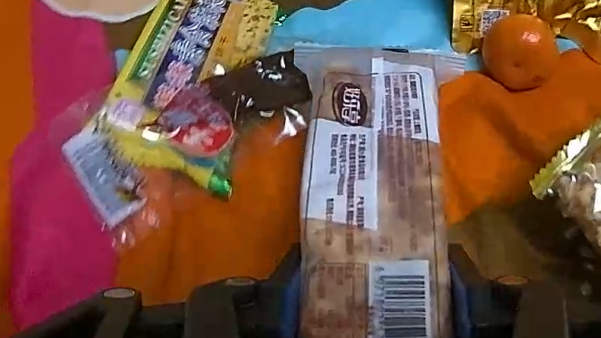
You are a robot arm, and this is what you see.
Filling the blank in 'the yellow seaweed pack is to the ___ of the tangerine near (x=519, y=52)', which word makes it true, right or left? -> left
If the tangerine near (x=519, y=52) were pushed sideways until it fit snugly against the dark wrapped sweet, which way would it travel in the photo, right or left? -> left
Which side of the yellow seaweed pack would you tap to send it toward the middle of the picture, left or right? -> left
